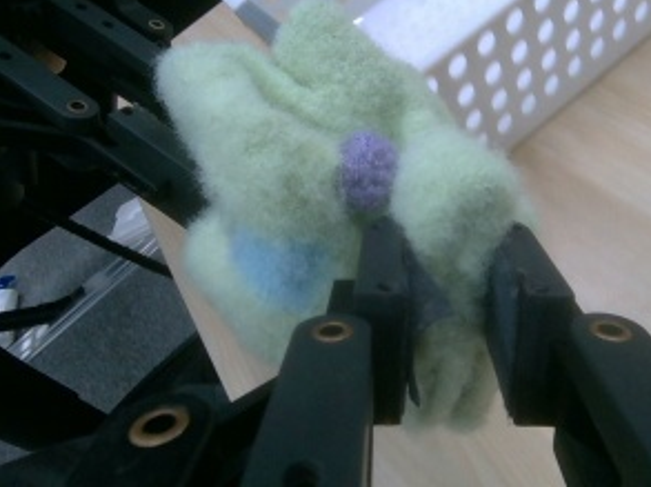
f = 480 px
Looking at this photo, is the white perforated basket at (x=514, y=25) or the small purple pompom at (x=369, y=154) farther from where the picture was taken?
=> the white perforated basket
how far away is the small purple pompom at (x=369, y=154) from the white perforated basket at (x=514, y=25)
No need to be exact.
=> 5 in
